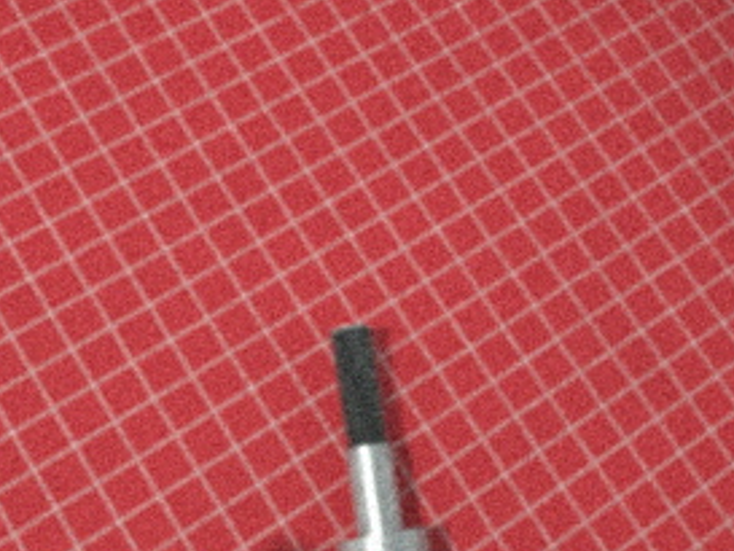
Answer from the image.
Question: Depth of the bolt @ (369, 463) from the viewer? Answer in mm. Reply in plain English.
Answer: Approximately 217 millimeters.

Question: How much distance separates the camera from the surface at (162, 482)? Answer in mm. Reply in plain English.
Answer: 227 millimeters, roughly.

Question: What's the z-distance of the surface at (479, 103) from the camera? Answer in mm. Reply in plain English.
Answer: That's 255 millimeters.

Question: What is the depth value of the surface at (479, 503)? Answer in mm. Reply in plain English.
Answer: Depth: 231 millimeters.

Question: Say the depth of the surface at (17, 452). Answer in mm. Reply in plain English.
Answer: That's 226 millimeters.

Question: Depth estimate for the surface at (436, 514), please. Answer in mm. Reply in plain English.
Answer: About 229 millimeters.

